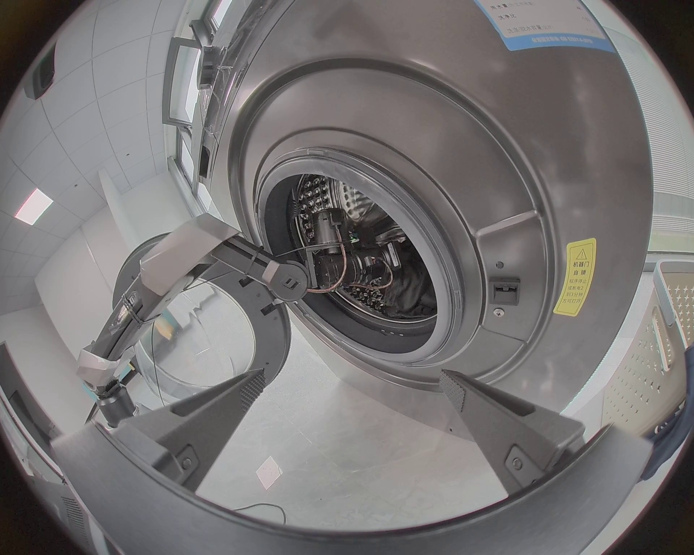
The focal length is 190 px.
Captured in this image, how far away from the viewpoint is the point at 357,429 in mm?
460

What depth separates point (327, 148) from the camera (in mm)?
130

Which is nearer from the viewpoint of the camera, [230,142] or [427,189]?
[427,189]

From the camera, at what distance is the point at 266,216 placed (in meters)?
0.258

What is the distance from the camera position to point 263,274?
0.788 ft

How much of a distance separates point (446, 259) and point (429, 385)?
0.230 metres

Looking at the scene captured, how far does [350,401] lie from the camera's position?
0.553 metres

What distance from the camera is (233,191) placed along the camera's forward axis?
0.885 feet

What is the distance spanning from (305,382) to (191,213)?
3.960m

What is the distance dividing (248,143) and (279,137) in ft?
0.211

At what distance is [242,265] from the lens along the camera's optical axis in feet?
0.755

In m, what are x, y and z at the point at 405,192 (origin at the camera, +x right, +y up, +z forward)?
(0.039, 0.057, 0.116)

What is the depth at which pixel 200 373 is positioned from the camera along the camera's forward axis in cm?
34.0

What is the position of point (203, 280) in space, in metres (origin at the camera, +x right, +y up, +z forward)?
(-0.286, -0.007, 0.316)

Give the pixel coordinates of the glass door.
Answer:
[202,340]

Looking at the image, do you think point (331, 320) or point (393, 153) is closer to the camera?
point (393, 153)

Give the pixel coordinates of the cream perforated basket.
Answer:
(650, 361)

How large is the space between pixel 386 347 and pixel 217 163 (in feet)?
1.368

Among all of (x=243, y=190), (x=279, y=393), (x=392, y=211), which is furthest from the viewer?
(x=279, y=393)
